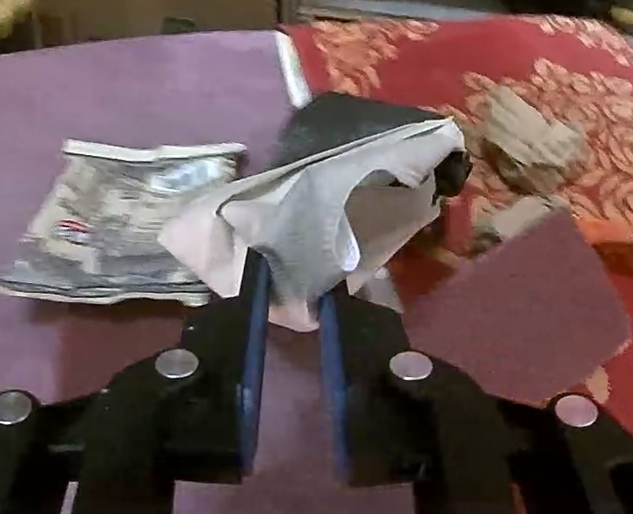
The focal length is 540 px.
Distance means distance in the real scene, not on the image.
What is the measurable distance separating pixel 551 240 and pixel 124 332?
16.5cm

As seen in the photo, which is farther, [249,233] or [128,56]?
[128,56]

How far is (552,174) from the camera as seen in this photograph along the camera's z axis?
0.859ft

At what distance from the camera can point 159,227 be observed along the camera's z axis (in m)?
0.222

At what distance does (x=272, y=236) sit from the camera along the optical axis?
0.120 metres

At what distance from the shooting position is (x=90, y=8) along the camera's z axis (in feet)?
2.057

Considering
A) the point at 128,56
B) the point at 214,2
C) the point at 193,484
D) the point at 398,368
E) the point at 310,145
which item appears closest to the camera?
the point at 398,368

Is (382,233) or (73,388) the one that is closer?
(382,233)

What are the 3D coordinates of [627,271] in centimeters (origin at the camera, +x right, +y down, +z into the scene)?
(15.6, 1.5, 24.1)

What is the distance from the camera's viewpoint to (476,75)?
1.188 feet

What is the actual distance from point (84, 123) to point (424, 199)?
235mm

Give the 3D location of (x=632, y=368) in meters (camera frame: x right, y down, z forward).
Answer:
(0.135, 0.056, 0.202)

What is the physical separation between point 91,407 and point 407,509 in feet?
0.434

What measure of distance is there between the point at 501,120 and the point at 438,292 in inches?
5.20

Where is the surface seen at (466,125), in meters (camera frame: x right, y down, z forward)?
(0.093, -0.078, 0.317)

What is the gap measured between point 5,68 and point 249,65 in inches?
7.18

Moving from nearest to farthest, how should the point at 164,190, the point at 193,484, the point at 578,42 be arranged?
1. the point at 193,484
2. the point at 164,190
3. the point at 578,42

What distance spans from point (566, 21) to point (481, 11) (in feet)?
1.361

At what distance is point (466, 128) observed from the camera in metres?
0.315

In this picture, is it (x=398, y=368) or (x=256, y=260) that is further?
(x=256, y=260)

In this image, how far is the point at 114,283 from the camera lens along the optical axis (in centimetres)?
19.4

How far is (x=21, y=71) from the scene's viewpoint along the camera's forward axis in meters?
0.323

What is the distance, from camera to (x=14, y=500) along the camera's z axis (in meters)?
0.055
